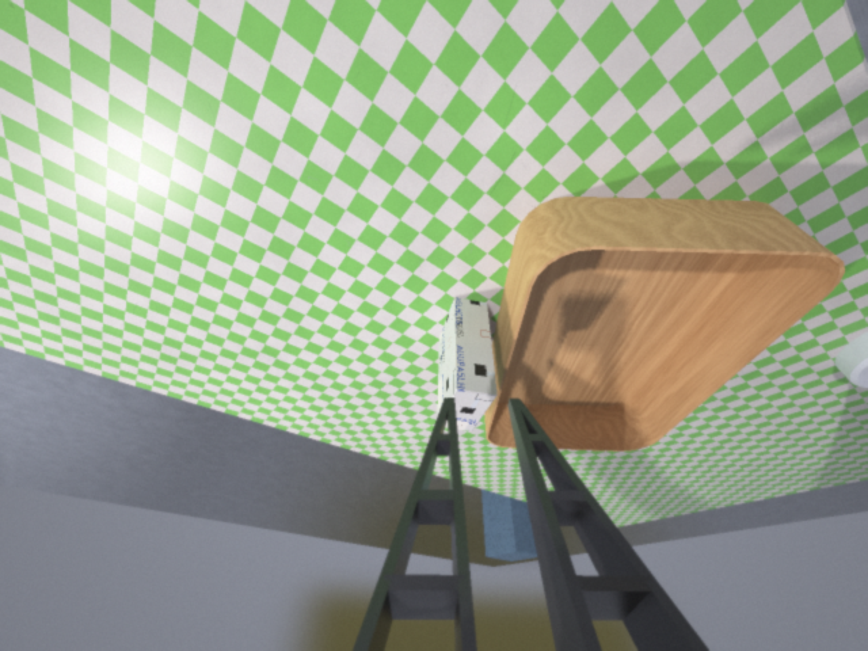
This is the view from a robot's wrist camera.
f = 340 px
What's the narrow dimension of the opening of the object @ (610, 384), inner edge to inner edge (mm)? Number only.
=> 161
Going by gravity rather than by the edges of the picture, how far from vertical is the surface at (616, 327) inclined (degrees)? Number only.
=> 90
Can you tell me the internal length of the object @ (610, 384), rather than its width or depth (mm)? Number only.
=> 237
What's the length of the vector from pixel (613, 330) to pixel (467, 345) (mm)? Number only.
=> 139
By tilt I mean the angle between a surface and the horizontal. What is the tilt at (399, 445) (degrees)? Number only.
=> 0
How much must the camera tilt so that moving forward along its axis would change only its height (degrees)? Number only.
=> 47
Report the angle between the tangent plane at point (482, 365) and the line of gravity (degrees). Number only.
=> 0
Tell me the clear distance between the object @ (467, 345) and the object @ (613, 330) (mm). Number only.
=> 11
